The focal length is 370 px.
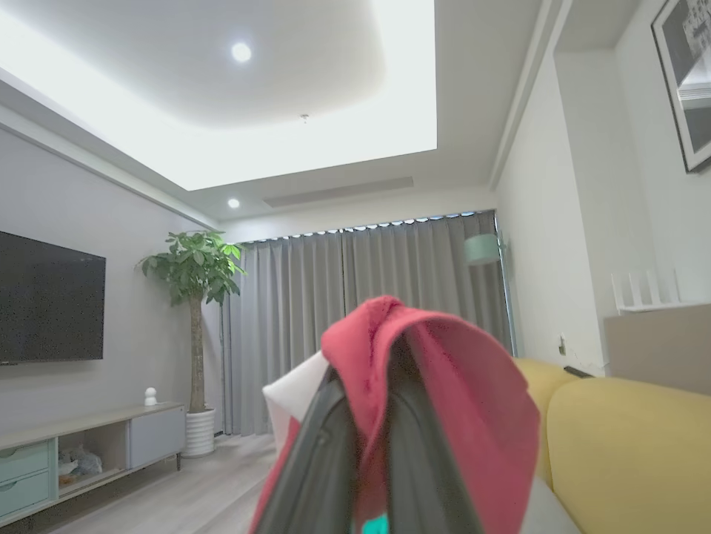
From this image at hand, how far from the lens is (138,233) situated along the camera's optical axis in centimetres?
301.5

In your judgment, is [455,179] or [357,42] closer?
[357,42]

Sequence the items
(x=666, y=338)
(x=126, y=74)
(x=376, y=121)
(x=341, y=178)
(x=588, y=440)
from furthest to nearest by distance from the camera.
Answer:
1. (x=341, y=178)
2. (x=376, y=121)
3. (x=126, y=74)
4. (x=666, y=338)
5. (x=588, y=440)

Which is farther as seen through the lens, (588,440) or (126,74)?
(126,74)

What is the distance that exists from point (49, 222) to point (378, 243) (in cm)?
257.8

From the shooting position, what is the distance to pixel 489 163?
3254mm

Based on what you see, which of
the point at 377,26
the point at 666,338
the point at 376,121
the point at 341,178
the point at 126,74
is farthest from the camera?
the point at 341,178

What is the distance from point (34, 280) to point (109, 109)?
115.2cm

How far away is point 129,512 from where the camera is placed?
1919mm

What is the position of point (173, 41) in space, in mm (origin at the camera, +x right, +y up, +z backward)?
(-923, 1146, -1950)

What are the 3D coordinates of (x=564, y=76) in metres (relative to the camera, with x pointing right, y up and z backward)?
(0.989, 0.902, -1.737)

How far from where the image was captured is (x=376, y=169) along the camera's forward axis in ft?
10.891

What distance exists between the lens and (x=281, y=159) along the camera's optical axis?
119.39 inches

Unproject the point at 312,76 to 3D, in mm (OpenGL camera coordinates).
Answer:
(-244, 1100, -2214)

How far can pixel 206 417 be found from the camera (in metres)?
2.980

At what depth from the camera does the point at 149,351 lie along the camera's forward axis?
2.900 m

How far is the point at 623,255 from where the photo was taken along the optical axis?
1498 millimetres

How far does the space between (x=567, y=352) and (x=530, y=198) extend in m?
1.012

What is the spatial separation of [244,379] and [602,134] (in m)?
3.543

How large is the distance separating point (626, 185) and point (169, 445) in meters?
3.124

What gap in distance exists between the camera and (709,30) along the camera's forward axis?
1.068m

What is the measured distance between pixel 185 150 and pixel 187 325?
1512mm
